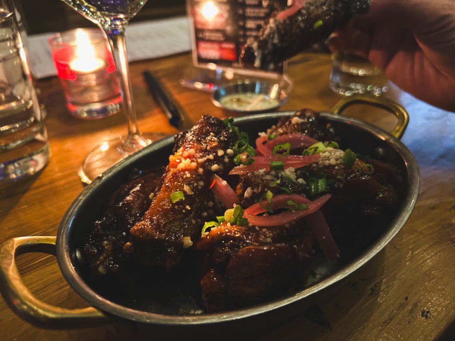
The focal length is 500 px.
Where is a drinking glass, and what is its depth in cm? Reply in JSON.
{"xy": [356, 76], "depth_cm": 49.0}
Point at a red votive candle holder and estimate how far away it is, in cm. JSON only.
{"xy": [86, 73], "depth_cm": 42.0}
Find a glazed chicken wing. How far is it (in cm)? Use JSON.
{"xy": [184, 194], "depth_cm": 28.2}
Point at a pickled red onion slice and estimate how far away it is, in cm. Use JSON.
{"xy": [287, 214], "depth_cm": 27.4}
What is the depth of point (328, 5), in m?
0.37
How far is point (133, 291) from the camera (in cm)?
28.0
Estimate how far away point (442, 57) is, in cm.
38.3
